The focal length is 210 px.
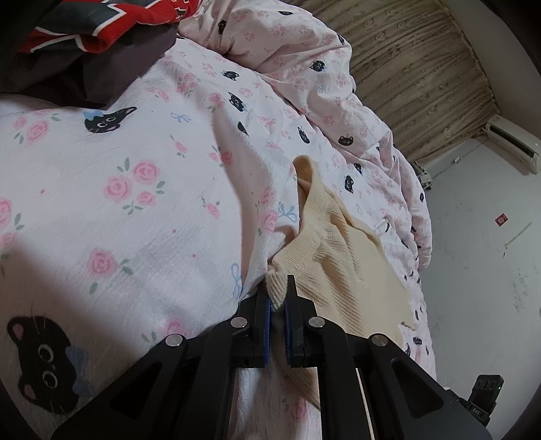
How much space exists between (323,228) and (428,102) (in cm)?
230.6

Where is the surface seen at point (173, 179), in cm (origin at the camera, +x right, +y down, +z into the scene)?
(-4.6, -2.3, 8.9)

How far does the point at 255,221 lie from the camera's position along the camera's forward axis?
12.3 centimetres

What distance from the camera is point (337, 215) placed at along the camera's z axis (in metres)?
0.185

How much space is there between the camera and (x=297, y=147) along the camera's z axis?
275 millimetres

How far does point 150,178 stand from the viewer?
0.256ft

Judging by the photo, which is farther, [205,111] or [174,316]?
[205,111]

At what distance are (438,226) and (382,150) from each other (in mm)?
1500

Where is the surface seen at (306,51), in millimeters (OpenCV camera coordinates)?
(68, -333, 282)

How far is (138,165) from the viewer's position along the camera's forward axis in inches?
2.96

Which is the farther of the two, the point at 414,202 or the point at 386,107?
the point at 386,107

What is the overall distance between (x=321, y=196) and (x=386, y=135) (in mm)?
406

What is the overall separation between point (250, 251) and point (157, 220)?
53 millimetres

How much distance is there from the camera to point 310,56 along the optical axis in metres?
0.286

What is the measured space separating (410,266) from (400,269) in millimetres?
102

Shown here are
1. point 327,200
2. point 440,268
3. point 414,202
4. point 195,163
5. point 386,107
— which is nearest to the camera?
point 195,163

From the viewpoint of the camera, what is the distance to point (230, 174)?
13.2 centimetres

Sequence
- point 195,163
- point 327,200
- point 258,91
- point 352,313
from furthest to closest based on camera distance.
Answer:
point 258,91
point 327,200
point 352,313
point 195,163

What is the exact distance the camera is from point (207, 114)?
0.144 metres

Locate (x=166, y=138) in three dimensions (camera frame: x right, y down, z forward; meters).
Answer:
(-0.058, -0.049, 0.097)

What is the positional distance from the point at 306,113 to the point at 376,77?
1.829 m

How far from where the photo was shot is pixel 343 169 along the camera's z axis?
0.358 meters

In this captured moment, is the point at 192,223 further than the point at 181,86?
No
